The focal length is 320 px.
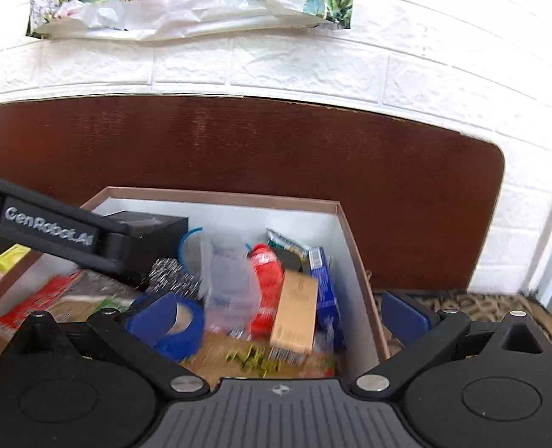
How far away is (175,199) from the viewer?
1.249 ft

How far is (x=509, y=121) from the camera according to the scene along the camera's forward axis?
1.241ft

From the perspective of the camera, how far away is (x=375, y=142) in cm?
36.0

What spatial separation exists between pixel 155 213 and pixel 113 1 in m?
0.297

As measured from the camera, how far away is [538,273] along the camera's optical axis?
47.5 centimetres

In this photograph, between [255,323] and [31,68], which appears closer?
[255,323]

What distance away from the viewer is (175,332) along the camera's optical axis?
20.5 centimetres

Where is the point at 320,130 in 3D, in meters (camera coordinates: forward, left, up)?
(0.357, -0.052, 0.110)

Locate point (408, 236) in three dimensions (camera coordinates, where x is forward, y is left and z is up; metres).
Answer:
(0.404, -0.179, -0.017)

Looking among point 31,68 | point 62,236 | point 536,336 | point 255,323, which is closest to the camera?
point 536,336

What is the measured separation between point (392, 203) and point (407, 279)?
12.4 centimetres

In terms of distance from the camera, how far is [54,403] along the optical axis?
0.042 metres

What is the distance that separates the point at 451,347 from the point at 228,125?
33.9 cm

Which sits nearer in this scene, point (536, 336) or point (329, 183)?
point (536, 336)

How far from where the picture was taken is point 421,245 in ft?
1.342

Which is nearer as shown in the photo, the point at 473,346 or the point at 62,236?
the point at 473,346

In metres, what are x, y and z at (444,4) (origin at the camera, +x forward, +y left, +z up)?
(0.315, -0.234, 0.305)

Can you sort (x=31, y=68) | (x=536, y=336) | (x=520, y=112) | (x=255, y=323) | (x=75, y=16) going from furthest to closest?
(x=520, y=112) → (x=31, y=68) → (x=75, y=16) → (x=255, y=323) → (x=536, y=336)

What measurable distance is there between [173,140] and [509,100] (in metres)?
0.495

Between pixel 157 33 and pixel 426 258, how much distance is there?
468mm

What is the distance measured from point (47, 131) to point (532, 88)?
2.489 ft

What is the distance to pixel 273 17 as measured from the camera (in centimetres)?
31.2

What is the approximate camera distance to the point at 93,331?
0.244ft
